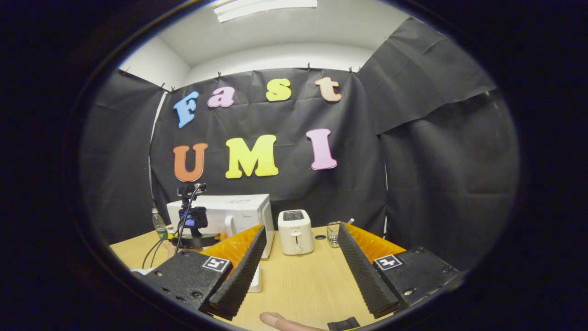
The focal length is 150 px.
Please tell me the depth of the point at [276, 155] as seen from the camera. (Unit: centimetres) Somewhere near 96.4 centimetres.
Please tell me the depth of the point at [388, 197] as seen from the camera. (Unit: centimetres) Somewhere near 85.7 centimetres.
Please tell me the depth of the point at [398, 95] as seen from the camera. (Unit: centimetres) Somewhere near 64.0 centimetres.
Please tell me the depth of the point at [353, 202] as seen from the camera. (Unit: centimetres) Somewhere near 90.8 centimetres.
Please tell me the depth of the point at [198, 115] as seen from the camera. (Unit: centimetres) Somewhere near 92.9 centimetres.
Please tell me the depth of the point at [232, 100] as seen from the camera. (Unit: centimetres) Somewhere near 96.6 centimetres.
